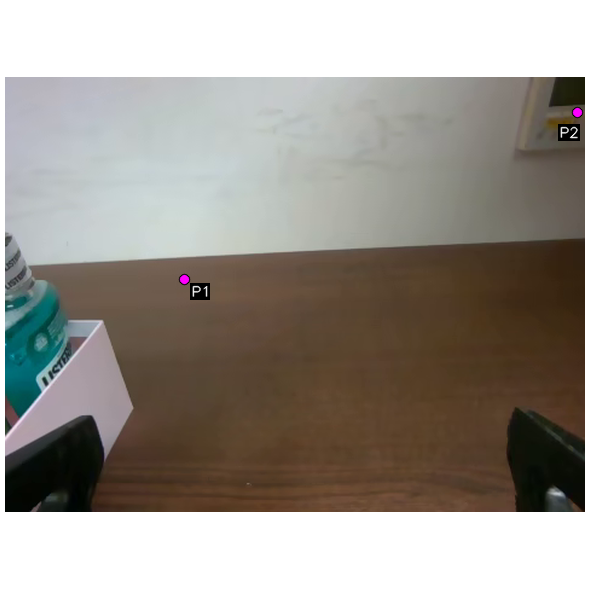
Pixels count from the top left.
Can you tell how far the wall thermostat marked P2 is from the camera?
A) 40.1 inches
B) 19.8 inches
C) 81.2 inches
B)

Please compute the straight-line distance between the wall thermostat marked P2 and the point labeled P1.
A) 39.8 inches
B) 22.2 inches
B)

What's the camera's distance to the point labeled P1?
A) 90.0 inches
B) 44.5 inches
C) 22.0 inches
C)

